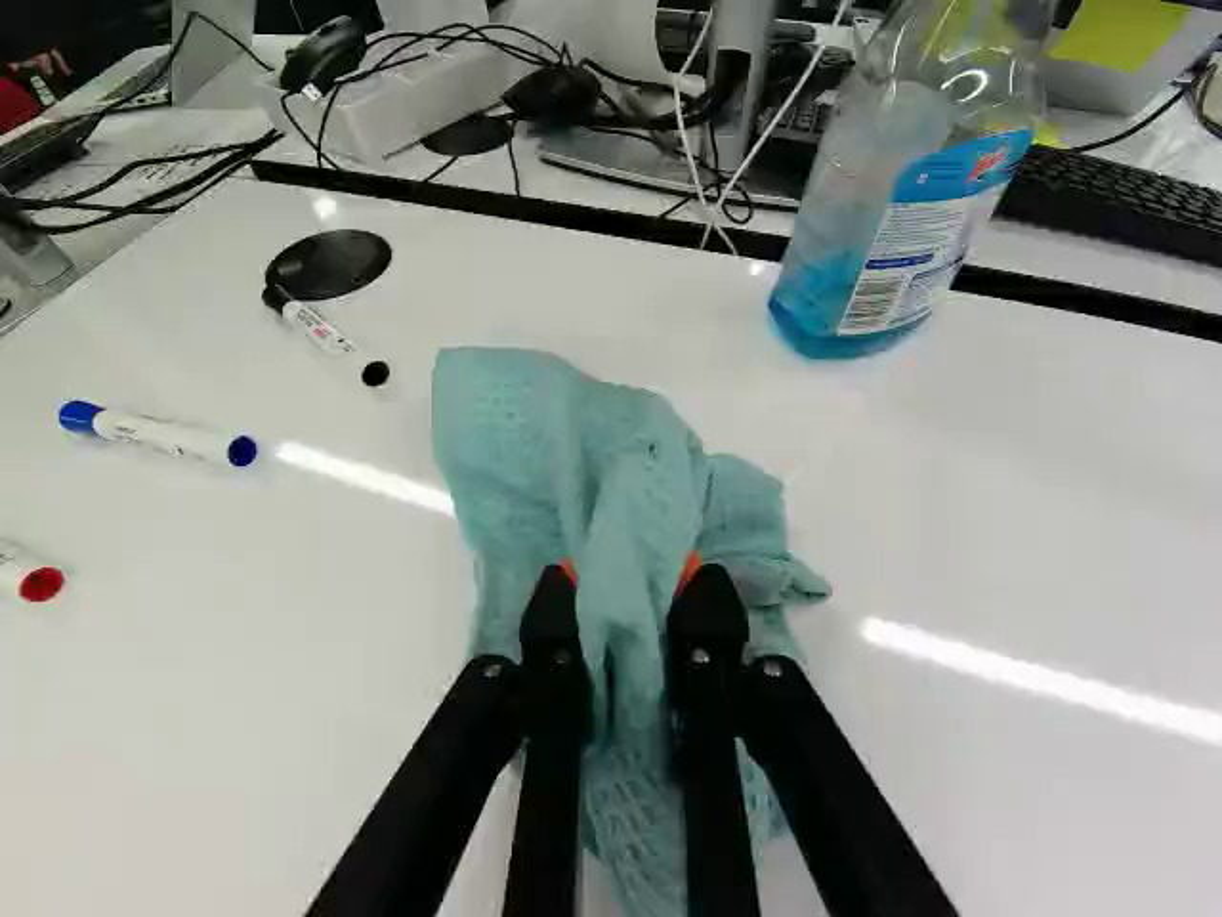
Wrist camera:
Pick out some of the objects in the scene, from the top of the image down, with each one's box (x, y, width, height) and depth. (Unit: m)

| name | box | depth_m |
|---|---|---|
| spray bottle | [769, 0, 283, 357] | 0.186 |
| white power strip | [256, 44, 275, 122] | 0.400 |
| black keyboard | [756, 48, 97, 99] | 0.388 |
| black marker | [263, 287, 127, 101] | 0.306 |
| blue marker | [59, 401, 199, 67] | 0.239 |

